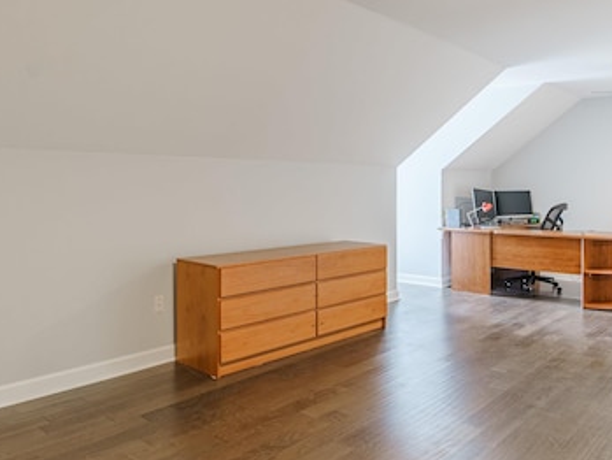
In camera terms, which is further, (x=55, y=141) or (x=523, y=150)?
(x=523, y=150)

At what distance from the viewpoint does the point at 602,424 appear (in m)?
3.00

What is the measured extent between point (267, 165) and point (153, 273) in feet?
4.53

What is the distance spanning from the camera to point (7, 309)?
317 cm

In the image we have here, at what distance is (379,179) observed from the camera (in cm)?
591

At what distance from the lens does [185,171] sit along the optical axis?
3997mm

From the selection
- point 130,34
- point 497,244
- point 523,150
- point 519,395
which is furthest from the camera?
point 523,150

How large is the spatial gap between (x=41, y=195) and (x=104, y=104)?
2.23 ft

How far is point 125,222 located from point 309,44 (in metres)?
1.74

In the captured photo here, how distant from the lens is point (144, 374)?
12.1 feet

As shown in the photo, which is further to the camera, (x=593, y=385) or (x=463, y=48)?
(x=463, y=48)

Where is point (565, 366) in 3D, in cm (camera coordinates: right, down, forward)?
(183, 95, 393)

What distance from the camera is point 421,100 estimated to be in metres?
5.04

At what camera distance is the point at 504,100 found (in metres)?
6.31

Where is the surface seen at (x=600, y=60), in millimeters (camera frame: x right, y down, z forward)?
(2748, -1588, 4988)

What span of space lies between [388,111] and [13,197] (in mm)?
3166

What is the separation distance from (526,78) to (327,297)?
3.41 metres

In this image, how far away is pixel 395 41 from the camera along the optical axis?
13.1ft

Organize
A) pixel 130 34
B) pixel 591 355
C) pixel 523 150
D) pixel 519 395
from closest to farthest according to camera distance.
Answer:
pixel 130 34 < pixel 519 395 < pixel 591 355 < pixel 523 150

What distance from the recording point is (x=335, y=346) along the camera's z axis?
440 centimetres

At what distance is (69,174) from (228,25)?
1376 mm

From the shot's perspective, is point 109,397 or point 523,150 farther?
point 523,150

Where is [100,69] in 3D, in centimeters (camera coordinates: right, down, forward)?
(-116, -91, 297)
